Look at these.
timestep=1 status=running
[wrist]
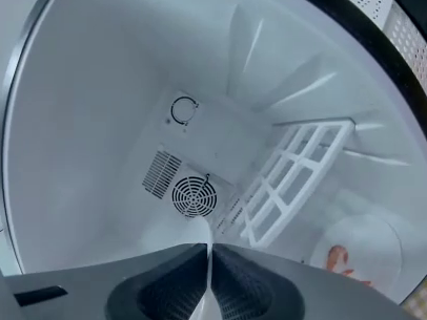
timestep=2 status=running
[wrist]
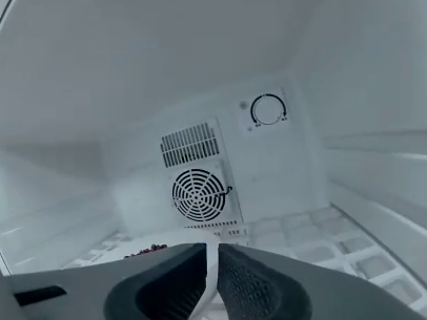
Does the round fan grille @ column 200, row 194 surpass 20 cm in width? no
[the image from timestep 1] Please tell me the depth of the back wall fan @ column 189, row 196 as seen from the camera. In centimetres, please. 27.8
